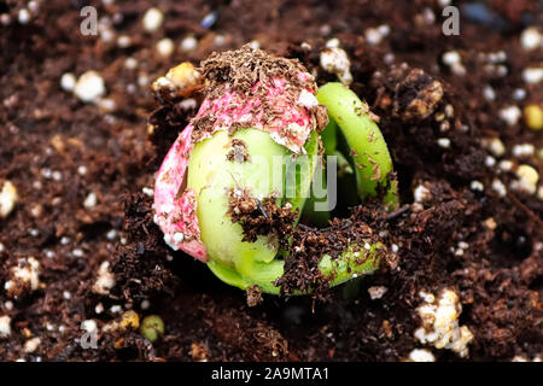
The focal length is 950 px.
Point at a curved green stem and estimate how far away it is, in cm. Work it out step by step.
Position in the image: (361, 141)
Edge pixels: (332, 82), (393, 208)
Apparent size = sqrt((393 - 332)^2 + (208 - 82)^2) = 140 px
Physical size: about 1.3 cm
Distance from the camera = focal length * physical size / apparent size = 950 * 1.3 / 140 = 8.8 cm
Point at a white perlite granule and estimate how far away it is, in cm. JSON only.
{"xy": [443, 323], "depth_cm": 9.3}
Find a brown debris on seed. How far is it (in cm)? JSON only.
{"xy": [261, 216], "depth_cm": 8.3}
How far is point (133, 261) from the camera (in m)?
0.093
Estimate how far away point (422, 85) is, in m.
0.097
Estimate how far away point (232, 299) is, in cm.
9.5
